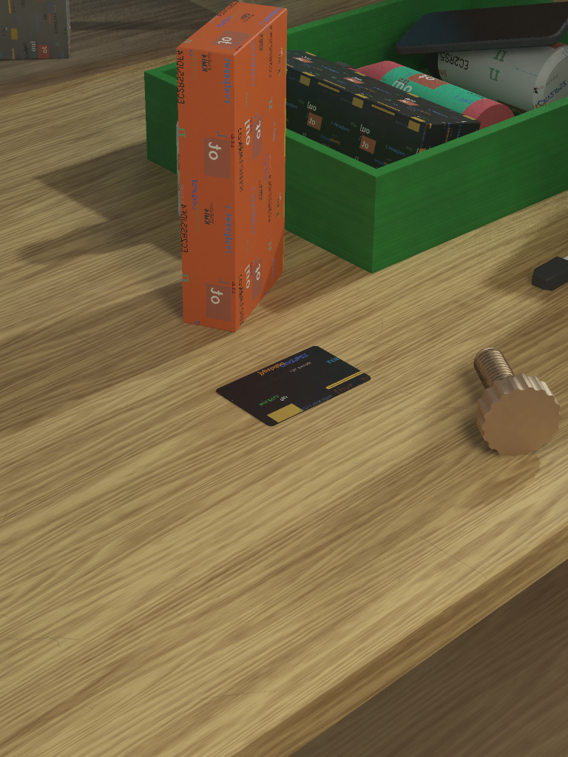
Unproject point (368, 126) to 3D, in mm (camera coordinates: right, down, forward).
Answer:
(63, -187, 1194)

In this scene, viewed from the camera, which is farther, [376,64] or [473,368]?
[376,64]

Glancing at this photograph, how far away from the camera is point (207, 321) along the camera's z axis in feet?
3.508

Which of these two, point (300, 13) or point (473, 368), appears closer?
point (473, 368)

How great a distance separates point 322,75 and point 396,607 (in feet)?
1.778

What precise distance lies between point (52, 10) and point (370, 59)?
0.288 meters

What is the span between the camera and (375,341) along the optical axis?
105.9 cm

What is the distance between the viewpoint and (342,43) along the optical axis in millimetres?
1388

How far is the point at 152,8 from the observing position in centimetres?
158.3

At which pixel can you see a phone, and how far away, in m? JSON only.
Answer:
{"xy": [487, 29], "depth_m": 1.339}

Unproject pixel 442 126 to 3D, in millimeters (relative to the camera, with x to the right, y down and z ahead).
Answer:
(115, -183, 1166)

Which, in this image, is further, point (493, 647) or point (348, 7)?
point (493, 647)

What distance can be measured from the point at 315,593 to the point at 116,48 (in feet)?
2.597

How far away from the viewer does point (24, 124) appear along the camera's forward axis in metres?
1.361

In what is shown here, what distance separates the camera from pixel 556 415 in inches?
36.84

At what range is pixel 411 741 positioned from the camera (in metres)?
1.661

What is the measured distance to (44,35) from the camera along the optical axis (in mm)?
1450

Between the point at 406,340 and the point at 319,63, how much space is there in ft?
1.055

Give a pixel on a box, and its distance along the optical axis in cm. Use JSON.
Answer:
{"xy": [232, 163], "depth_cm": 100.2}
